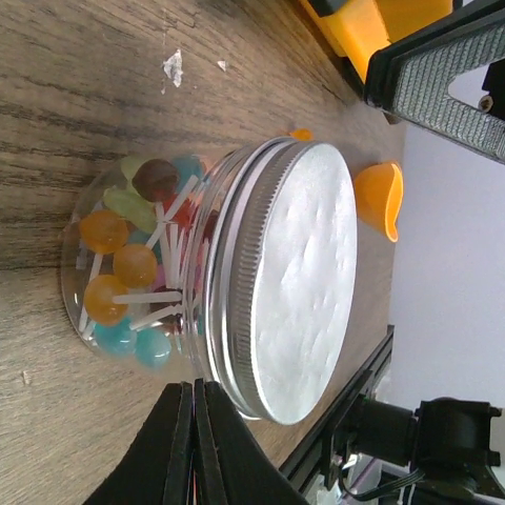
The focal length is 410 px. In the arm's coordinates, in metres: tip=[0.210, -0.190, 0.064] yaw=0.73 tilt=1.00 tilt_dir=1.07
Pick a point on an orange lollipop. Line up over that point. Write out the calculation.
Orange lollipop: at (104, 310)
Going straight down, the gripper lands at: (37, 353)
Offset right in the picture ≈ 0.011 m
Offset up in the picture ≈ 0.014 m
Picture right, in the arm's axes = (cos(yaw), sin(yaw)) = (cos(0.73), sin(0.73)) = (0.745, 0.667)
Picture up, in the arm's axes = (-sin(yaw), cos(yaw)) = (-0.667, 0.745)
Move = offset right × picture right + offset up × picture up = 0.011 × (0.745, 0.667) + 0.014 × (-0.667, 0.745) = (-0.001, 0.018) m
New position = tip + move = (0.210, -0.190) + (-0.001, 0.018) = (0.209, -0.172) m
Distance to move = √((-0.001)² + 0.018²) = 0.018 m
Already lined up (within 0.02 m)? 0.018 < 0.02, so yes
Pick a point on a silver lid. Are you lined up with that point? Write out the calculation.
Silver lid: at (279, 289)
Going straight down, the gripper lands at: (37, 353)
Offset right in the picture ≈ 0.022 m
Offset up in the picture ≈ 0.025 m
Picture right, in the arm's axes = (cos(yaw), sin(yaw)) = (cos(0.73), sin(0.73)) = (0.745, 0.667)
Picture up, in the arm's axes = (-sin(yaw), cos(yaw)) = (-0.667, 0.745)
Move = offset right × picture right + offset up × picture up = 0.022 × (0.745, 0.667) + 0.025 × (-0.667, 0.745) = (0.000, 0.033) m
New position = tip + move = (0.210, -0.190) + (0.000, 0.033) = (0.210, -0.157) m
Distance to move = √(0.000² + 0.033²) = 0.033 m
Lined up (within 0.02 m)? 0.033 ≥ 0.02, so no
